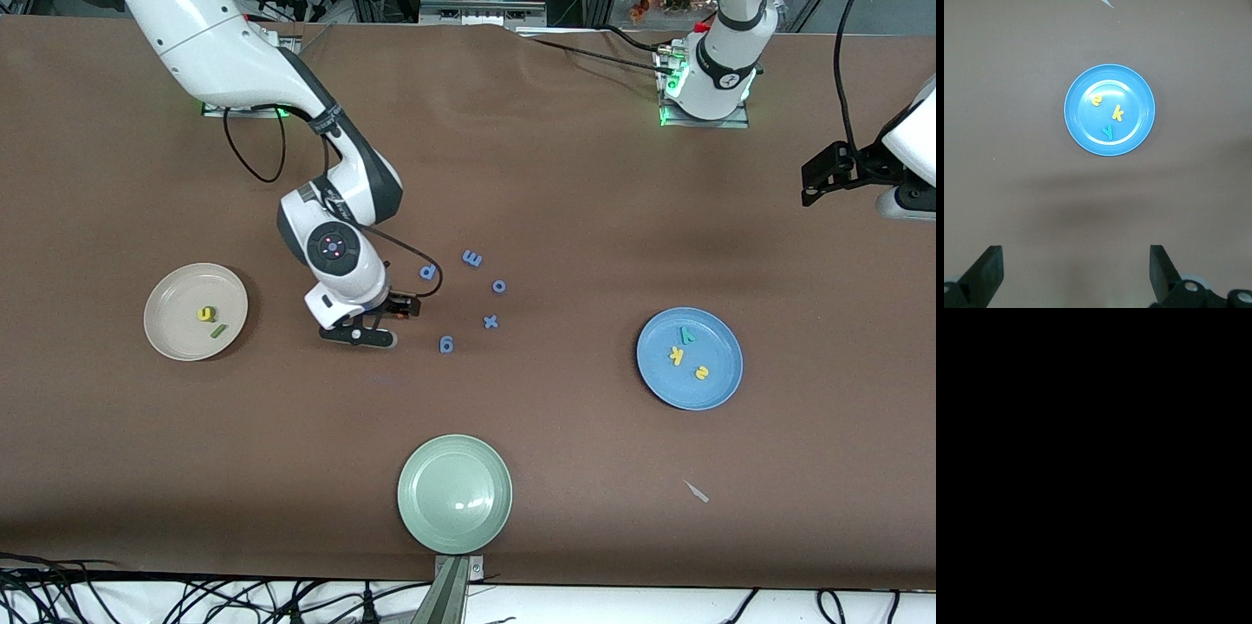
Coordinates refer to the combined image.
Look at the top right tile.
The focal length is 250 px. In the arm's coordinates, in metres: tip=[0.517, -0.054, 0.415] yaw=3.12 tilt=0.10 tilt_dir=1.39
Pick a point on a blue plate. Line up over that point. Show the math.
Blue plate: at (1109, 110)
Spot straight below the gripper: (1091, 150)
Error right in the picture ≈ 0.043 m
Error up in the picture ≈ 0.089 m
Picture right, in the arm's axes = (cos(yaw), sin(yaw)) = (cos(3.12), sin(3.12)) = (-1.000, 0.022)
Picture up, in the arm's axes = (-sin(yaw), cos(yaw)) = (-0.022, -1.000)
Move = error right * picture right + error up * picture up = 0.043 * (-1.000, 0.022) + 0.089 * (-0.022, -1.000) = (-0.045, -0.088) m
Goal = tip + move = (0.517, -0.054) + (-0.045, -0.088) = (0.472, -0.142) m
Distance to move = sqrt((-0.045)^2 + (-0.088)^2) = 0.099 m
Lined up before moving (within 0.02 m)? 0.099 >= 0.02, so no
